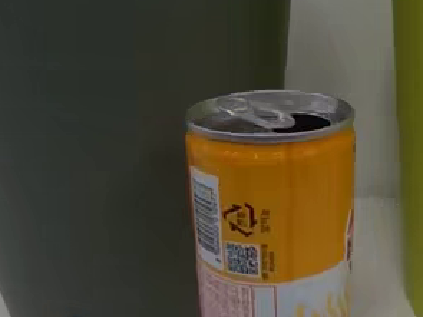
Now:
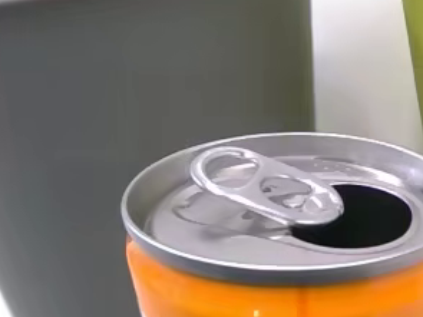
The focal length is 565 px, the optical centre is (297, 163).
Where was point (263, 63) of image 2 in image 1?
out of view
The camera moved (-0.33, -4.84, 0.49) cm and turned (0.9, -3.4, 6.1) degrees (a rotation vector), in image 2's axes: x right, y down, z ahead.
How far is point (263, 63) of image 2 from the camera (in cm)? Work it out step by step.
In image 1: out of view, so can't triangulate
Estimated depth ≈ 22.0 cm
